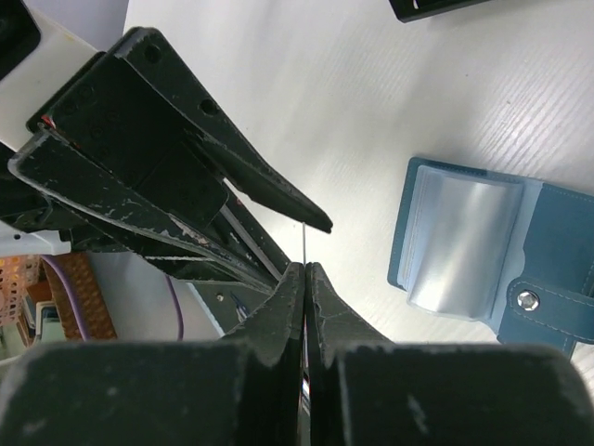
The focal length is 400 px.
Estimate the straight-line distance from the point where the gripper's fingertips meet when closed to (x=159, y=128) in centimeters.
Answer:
10.9

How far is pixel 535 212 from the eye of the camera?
230mm

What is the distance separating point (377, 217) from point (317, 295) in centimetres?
23.0

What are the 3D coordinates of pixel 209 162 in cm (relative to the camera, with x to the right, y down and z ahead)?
(-4.8, -3.3, 22.1)

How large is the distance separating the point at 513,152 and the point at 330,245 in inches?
6.76

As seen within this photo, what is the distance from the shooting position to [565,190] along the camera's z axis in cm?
20.8

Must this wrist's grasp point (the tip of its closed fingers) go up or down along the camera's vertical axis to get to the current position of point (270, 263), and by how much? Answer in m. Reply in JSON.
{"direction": "down", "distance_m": 0.026}

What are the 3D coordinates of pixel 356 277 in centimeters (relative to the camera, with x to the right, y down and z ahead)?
(5.3, 4.8, 35.1)

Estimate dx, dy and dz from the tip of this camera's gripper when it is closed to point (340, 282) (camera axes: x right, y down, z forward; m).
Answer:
(0.037, 0.037, 0.217)

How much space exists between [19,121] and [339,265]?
26.0 cm

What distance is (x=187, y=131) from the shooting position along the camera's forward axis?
200 mm

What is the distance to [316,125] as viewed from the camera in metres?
0.363

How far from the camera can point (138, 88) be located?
7.46 inches

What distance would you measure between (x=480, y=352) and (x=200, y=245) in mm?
155

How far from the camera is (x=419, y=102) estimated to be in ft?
0.955

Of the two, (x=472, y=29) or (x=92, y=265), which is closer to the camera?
(x=472, y=29)

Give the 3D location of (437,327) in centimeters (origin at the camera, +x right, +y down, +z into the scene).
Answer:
(10.8, 8.0, 30.3)

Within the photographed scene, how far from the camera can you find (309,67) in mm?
361

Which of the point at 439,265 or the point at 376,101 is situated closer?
the point at 439,265

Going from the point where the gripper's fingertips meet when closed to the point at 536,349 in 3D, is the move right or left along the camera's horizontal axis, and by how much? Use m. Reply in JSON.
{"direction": "right", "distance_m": 0.018}

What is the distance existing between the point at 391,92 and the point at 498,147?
0.093m

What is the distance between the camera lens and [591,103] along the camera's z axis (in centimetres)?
22.0

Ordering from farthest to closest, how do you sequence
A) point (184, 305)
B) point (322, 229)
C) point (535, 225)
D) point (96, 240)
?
1. point (184, 305)
2. point (96, 240)
3. point (535, 225)
4. point (322, 229)

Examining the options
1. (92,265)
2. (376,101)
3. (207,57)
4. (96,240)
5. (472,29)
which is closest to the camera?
(472,29)

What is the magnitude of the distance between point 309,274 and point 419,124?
20.7 cm

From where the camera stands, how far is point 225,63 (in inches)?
17.48

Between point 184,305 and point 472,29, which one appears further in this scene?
point 184,305
